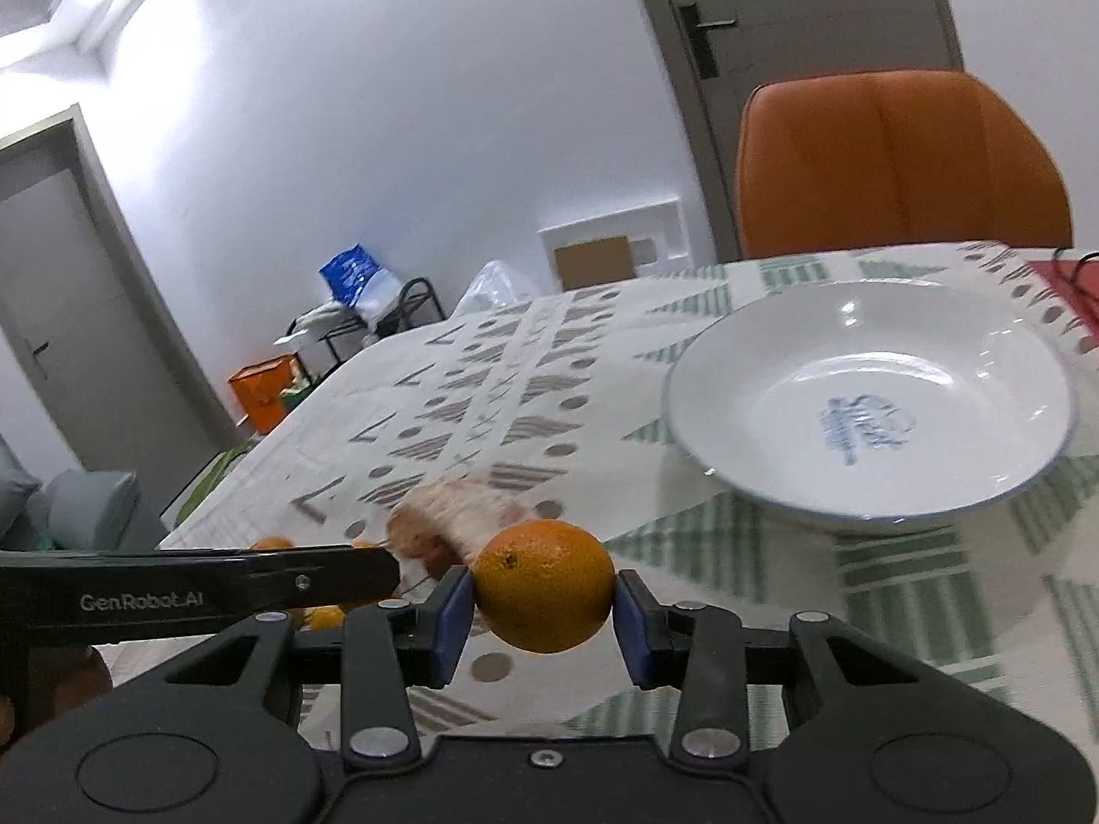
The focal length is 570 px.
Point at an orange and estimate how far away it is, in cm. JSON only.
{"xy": [544, 578], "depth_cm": 12.2}
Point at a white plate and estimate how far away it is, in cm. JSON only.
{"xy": [869, 407], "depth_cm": 25.8}
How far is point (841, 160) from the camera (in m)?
0.57
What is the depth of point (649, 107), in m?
1.39
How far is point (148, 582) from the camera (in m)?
0.10
